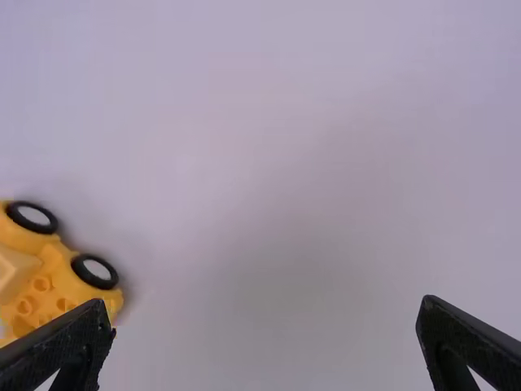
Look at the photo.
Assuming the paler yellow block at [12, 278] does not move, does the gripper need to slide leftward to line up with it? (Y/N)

Y

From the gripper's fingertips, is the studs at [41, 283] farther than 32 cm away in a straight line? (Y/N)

N

